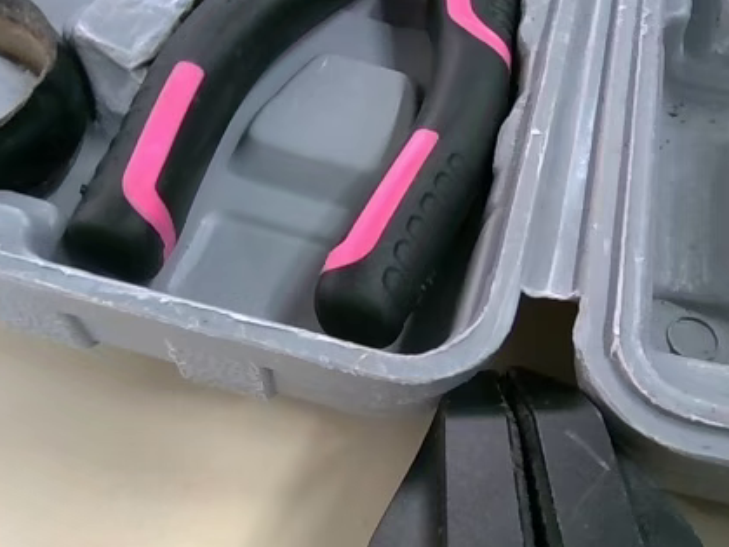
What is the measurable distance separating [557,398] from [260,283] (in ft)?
0.156

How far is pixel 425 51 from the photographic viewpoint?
133 millimetres

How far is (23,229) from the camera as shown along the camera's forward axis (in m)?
0.088

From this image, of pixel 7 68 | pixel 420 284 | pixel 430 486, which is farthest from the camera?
pixel 7 68

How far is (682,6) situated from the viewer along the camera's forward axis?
120mm

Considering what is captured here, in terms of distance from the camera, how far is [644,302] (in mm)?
78

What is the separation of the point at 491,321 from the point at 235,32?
0.215 ft

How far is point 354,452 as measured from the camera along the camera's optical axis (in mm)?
100

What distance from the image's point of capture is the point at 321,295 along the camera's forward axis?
0.088 meters

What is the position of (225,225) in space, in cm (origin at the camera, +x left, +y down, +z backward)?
(2.1, -0.7, -11.0)

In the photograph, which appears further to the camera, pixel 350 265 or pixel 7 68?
pixel 7 68

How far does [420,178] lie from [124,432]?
0.189ft

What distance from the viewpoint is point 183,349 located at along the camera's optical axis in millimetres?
85

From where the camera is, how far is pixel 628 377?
7.1 centimetres

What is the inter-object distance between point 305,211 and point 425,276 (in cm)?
2.7

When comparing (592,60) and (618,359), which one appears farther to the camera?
(592,60)

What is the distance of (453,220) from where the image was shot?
9.5 cm

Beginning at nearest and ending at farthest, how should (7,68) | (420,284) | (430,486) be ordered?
(430,486) → (420,284) → (7,68)

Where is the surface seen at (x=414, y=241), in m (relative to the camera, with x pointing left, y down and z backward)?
(-0.007, -0.004, -0.090)

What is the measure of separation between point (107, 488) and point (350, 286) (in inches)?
1.91

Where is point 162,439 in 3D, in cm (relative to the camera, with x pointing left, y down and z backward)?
(3.0, 2.5, -10.4)

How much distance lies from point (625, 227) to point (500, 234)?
15 mm

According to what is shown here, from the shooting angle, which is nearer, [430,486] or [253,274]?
[430,486]
